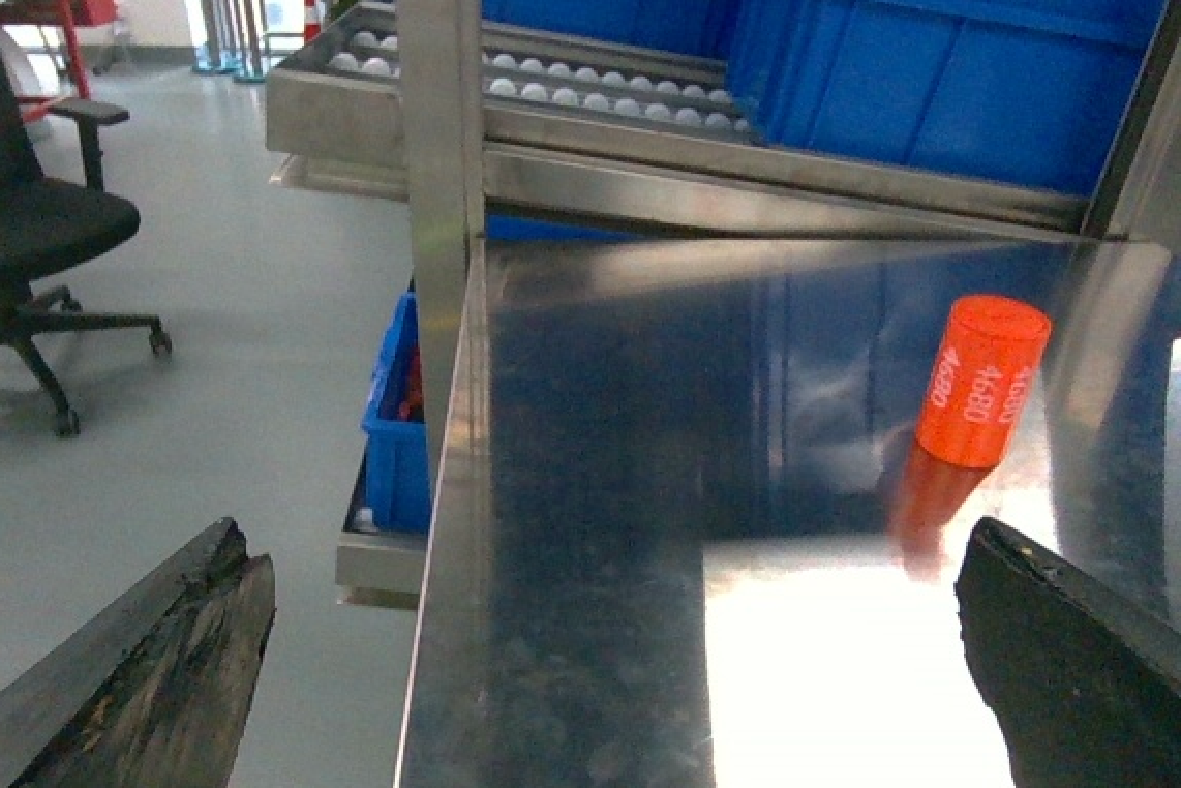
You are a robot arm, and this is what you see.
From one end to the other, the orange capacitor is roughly 9 centimetres.
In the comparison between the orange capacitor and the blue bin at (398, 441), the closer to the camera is the orange capacitor.
